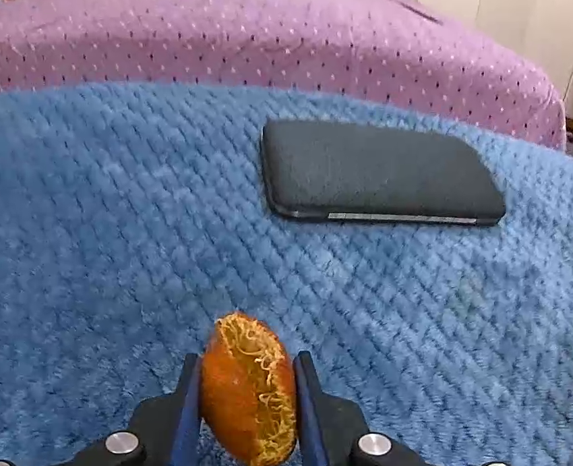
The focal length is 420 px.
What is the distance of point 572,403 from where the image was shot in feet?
0.496

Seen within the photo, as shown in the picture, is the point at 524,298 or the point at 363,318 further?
the point at 524,298

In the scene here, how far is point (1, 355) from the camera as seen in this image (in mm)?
132

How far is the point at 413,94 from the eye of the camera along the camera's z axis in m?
0.835

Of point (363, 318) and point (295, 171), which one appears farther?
point (295, 171)

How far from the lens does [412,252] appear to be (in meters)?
0.214

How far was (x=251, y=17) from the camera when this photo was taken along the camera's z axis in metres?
0.804

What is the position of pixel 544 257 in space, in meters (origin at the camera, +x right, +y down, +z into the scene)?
(0.169, 0.012, 0.234)

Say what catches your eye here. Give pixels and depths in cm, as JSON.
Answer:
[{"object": "purple bed", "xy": [212, 32], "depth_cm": 76.7}, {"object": "black phone", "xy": [382, 179], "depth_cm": 23.7}, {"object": "blue blanket", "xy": [12, 239], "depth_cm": 17.7}, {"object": "orange peel", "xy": [247, 392], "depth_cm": 9.9}]

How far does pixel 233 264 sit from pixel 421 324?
0.298ft

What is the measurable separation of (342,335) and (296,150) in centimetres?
11.6

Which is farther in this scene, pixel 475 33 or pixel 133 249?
pixel 475 33

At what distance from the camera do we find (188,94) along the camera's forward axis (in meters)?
0.302

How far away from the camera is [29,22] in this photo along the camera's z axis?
0.772 metres

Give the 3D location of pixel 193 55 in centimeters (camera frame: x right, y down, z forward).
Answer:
(-17.9, -36.2, 77.6)

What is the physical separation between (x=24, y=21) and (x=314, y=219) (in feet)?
3.307

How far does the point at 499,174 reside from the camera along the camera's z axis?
285 mm

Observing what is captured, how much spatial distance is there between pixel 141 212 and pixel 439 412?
0.551 ft
